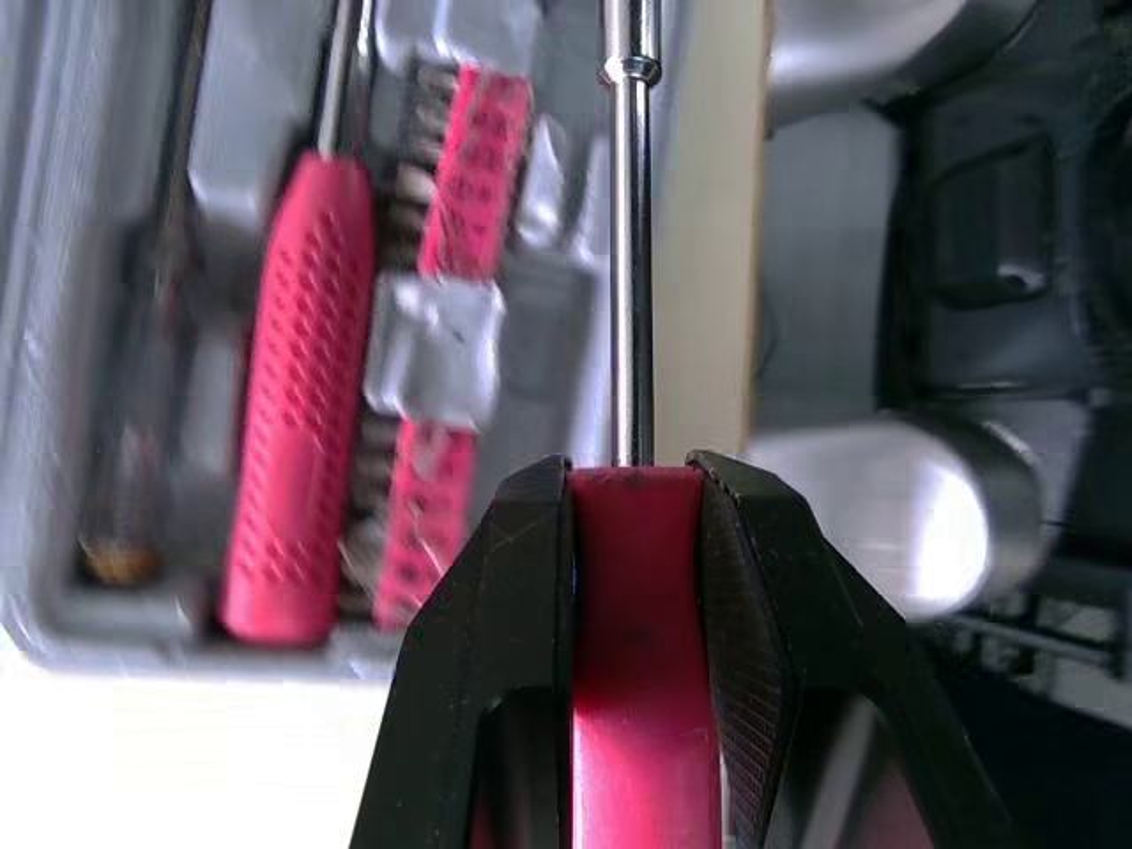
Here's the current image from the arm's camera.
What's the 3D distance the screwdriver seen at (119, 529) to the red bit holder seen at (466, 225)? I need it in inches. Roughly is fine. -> 4
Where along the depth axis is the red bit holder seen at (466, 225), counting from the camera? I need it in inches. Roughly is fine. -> 6
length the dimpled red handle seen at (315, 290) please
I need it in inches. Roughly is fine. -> 4
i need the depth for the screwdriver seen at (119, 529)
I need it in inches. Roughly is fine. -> 5
